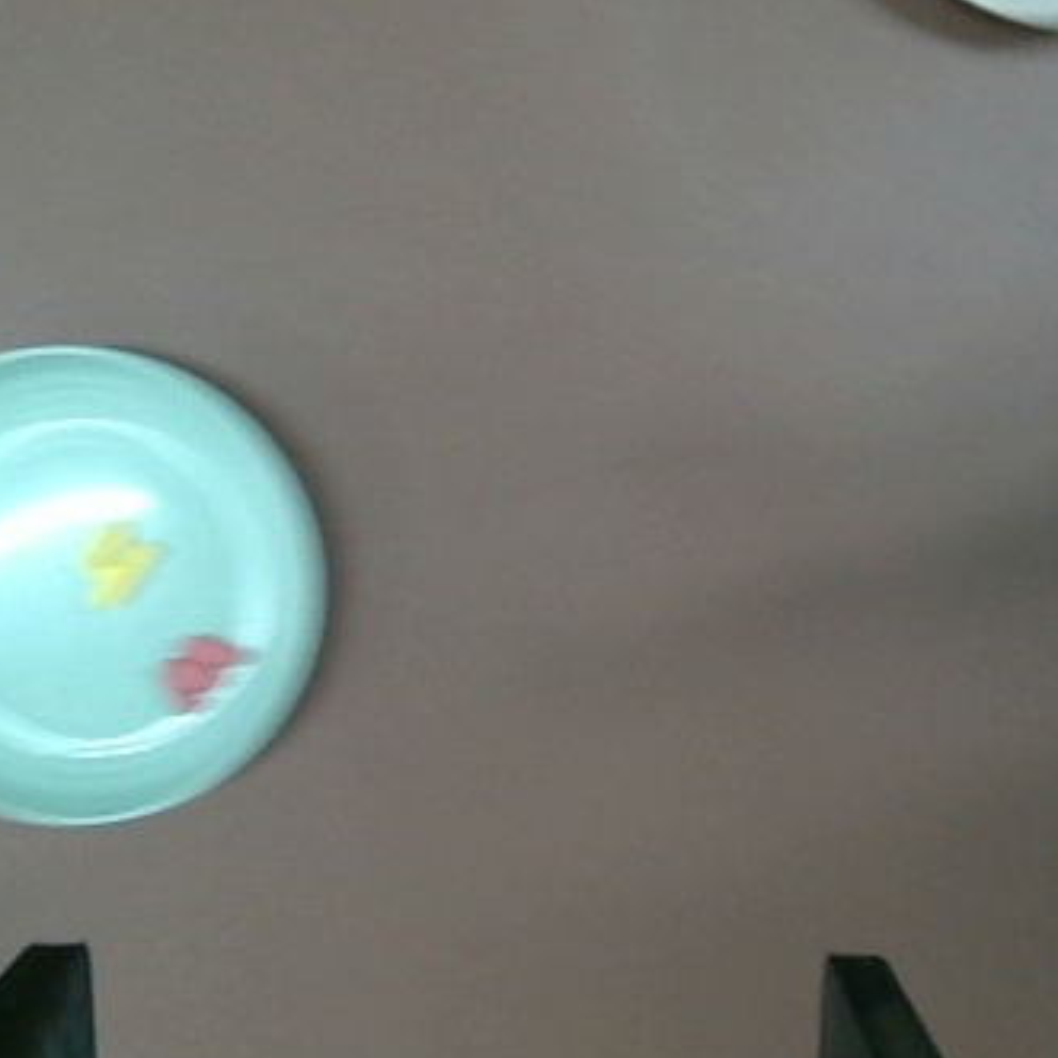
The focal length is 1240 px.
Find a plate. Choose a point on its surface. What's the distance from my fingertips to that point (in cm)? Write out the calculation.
Where the fingertips would meet: pixel (459, 1015), depth: about 16.4 cm
Plate: pixel (68, 573), depth: about 52.7 cm
Ahead = object depth - fingertip depth = 52.7 - 16.4 = 36.3 cm
Right of the fingertips: about -18.9 cm
Down from the fingertips: about -5.1 cm
Straight-line distance = sqrt(ahead^2 + right^2 + down^2) = sqrt(36.3^2 + (-18.9)^2 + (-5.1)^2) = 41.2 cm
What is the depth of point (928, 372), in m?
0.558
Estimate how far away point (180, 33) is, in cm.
51.9
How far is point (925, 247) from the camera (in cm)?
55.3
